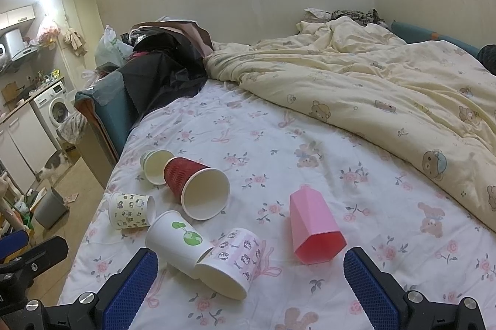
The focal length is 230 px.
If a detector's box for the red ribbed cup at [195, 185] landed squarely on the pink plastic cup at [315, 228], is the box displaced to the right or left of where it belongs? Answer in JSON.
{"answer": "right"}
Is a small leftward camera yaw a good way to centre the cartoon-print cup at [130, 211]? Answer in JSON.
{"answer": "yes"}
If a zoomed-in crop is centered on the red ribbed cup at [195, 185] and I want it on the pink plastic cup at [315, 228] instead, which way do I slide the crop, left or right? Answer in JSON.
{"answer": "right"}
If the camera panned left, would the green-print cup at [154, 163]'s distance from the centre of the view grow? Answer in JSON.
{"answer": "no"}
